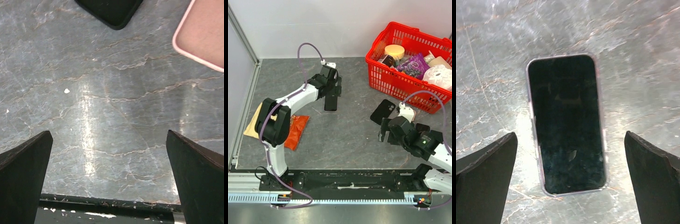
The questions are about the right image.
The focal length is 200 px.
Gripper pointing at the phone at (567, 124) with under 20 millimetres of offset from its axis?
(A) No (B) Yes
(A)
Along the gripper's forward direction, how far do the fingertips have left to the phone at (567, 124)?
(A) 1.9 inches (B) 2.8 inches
(A)
